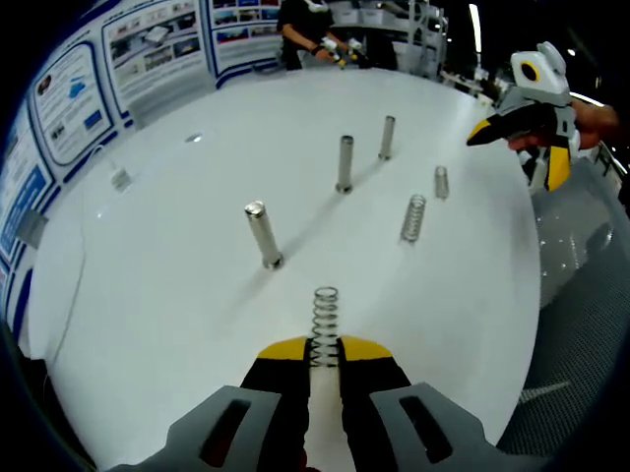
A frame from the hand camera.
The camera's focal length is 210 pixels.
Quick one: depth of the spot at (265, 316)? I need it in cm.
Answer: 13.2 centimeters
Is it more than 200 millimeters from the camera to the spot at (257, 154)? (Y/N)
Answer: Y
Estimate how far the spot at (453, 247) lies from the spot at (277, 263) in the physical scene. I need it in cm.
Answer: 15.4 centimeters
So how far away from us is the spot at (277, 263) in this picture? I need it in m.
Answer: 0.153 meters
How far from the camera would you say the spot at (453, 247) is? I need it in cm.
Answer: 16.1 centimeters
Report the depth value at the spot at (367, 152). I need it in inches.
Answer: 10.0 inches
